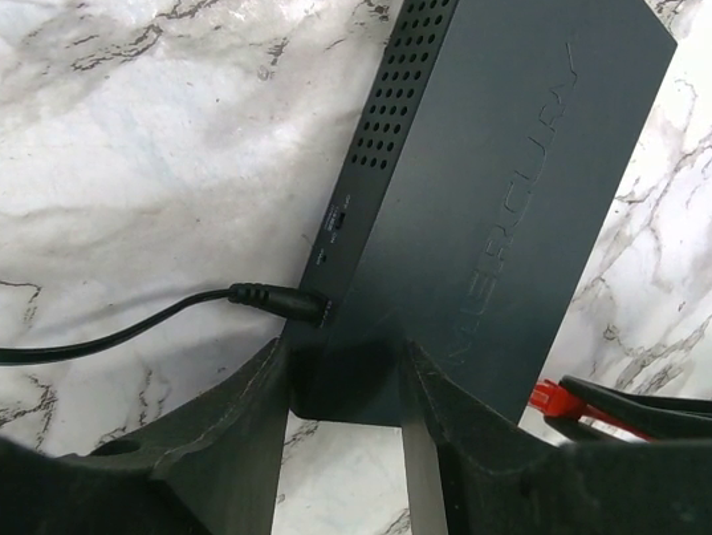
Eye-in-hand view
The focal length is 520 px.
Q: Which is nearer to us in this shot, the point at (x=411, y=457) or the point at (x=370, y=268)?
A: The point at (x=411, y=457) is closer.
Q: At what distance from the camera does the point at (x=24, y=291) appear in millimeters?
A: It's roughly 122 mm from the lens.
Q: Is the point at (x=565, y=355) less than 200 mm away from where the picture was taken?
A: no
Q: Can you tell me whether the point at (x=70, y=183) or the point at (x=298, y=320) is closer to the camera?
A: The point at (x=70, y=183) sits closer.
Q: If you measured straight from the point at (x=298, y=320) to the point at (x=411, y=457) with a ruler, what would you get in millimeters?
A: Roughly 56 mm.
